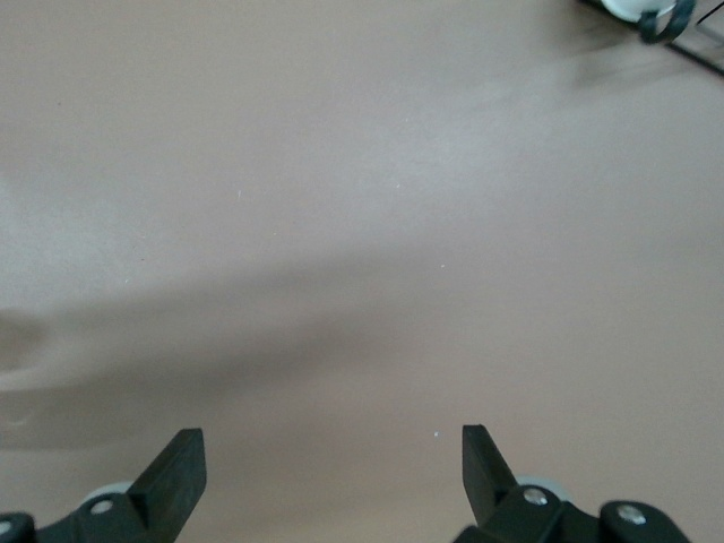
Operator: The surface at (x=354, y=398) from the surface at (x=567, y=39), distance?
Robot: About 500 millimeters.
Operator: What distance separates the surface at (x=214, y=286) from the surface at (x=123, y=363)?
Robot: About 164 millimeters.
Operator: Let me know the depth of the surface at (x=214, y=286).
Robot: About 553 millimeters.
